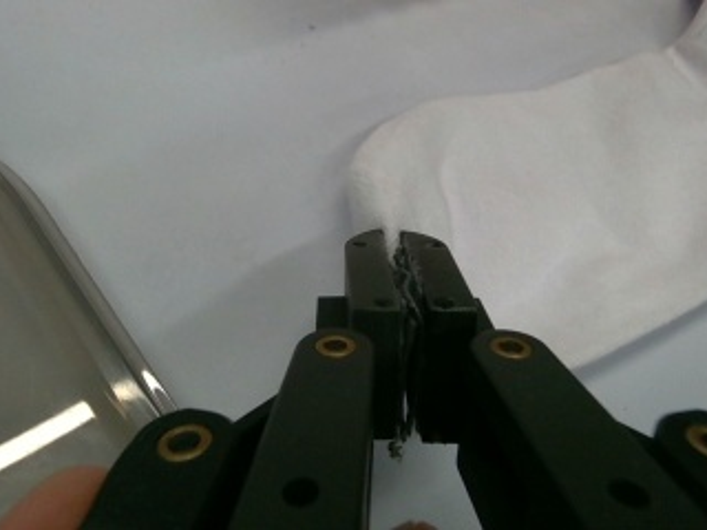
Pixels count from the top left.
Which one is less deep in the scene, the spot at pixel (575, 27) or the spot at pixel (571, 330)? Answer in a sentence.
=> Of the spot at pixel (575, 27) and the spot at pixel (571, 330), the camera is closer to the spot at pixel (571, 330).
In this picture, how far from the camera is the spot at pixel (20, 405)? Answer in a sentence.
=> The camera is separated from the spot at pixel (20, 405) by 8.9 centimeters.
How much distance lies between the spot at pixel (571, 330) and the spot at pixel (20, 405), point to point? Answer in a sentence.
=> The actual distance between the spot at pixel (571, 330) and the spot at pixel (20, 405) is close to 12.3 centimeters.
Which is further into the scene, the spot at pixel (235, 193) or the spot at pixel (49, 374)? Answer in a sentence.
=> Checking the spot at pixel (235, 193) against the spot at pixel (49, 374), the farther from the camera turns out to be the spot at pixel (235, 193).
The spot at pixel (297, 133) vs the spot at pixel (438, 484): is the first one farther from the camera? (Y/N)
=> Y
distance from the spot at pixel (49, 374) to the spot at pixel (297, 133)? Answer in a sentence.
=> Measured point to point, the spot at pixel (49, 374) and the spot at pixel (297, 133) are 8.3 centimeters apart.
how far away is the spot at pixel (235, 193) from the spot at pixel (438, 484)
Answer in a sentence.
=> The vector from the spot at pixel (438, 484) to the spot at pixel (235, 193) has a length of 8.2 centimeters.
